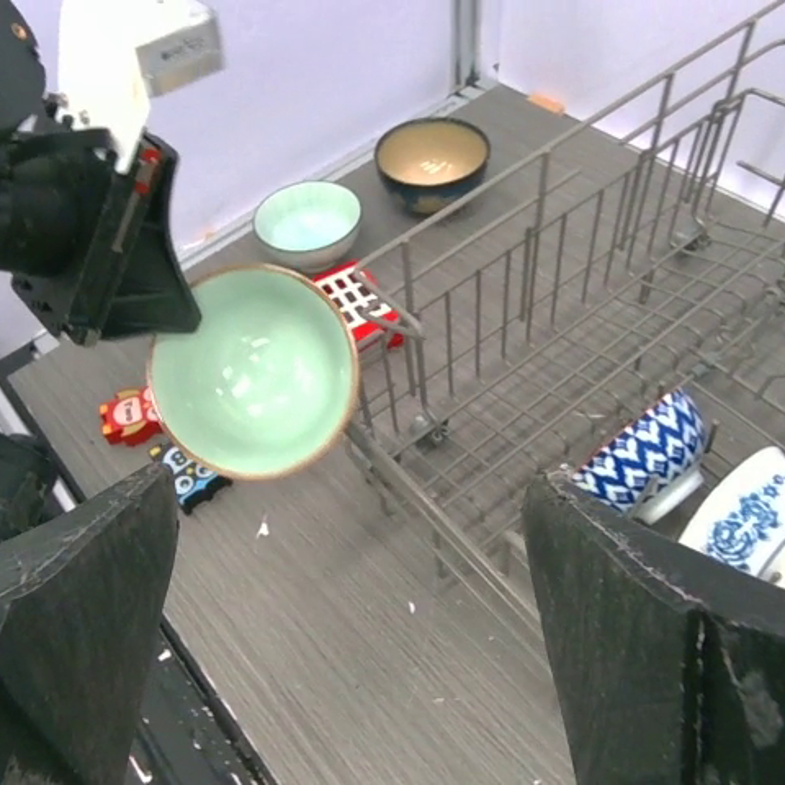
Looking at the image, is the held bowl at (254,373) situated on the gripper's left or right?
Left, I think.
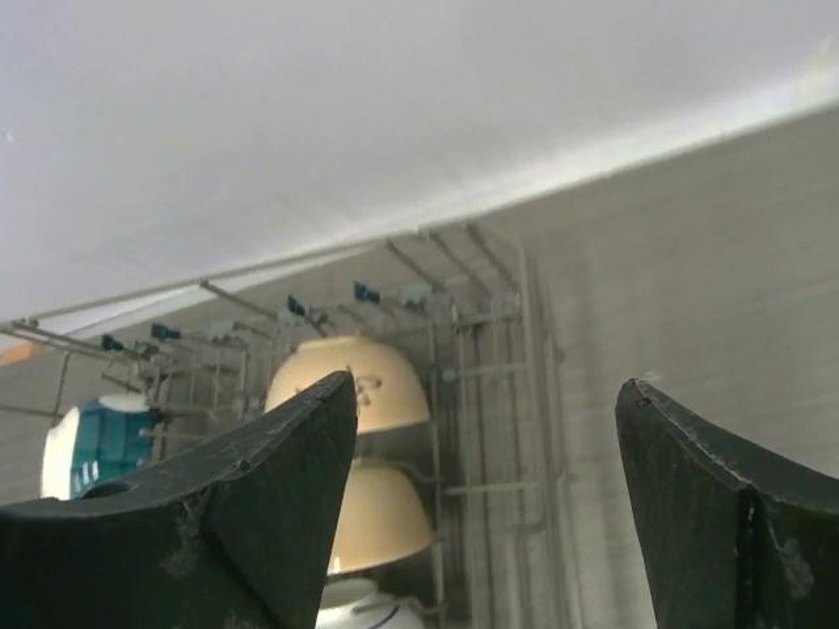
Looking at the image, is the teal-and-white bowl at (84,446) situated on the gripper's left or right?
Left, I think.
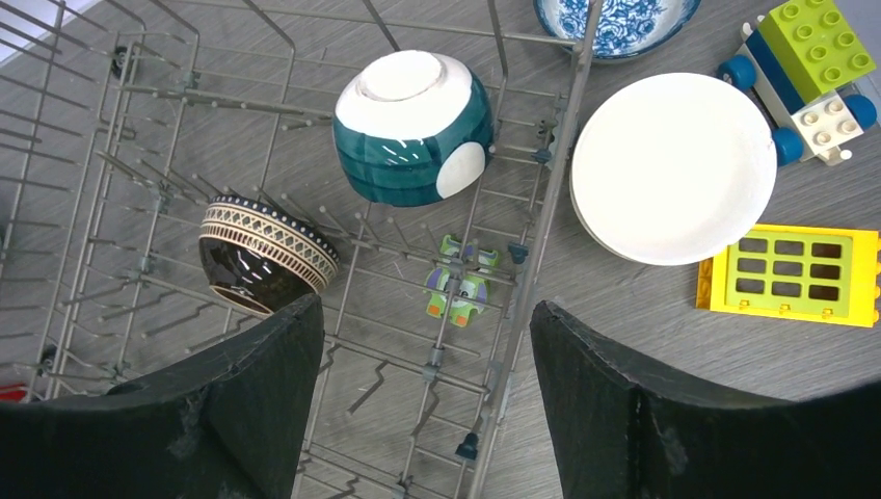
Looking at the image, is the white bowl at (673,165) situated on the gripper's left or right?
Right, I think.
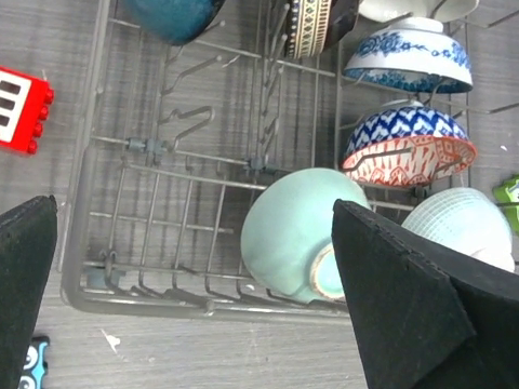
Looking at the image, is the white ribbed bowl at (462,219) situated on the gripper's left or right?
Right, I think.
